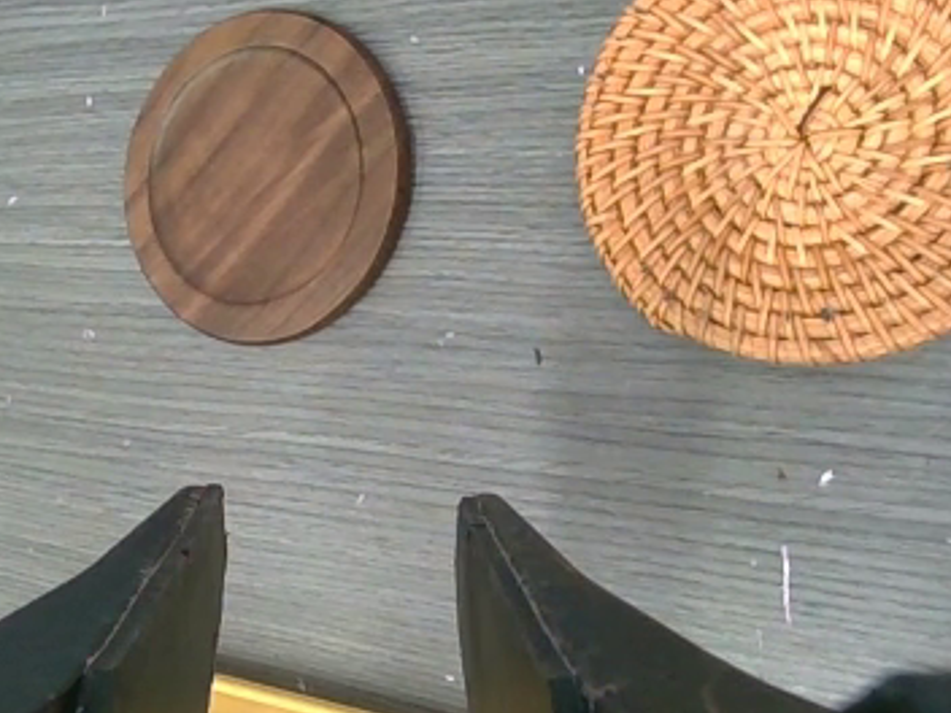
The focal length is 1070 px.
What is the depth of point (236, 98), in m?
0.289
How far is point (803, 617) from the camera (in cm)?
22.9
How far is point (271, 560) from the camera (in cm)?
29.4
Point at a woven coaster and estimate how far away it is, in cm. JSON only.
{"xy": [833, 128], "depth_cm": 21.8}
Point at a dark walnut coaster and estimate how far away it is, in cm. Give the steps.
Pixel: (268, 155)
Edge pixels: (215, 336), (319, 23)
Apparent size = sqrt((319 - 215)^2 + (336 - 23)^2) = 330 px
Physical size ≈ 8.8 cm
Distance = focal length * physical size / apparent size = 1070 * 8.8 / 330 = 28.5 cm
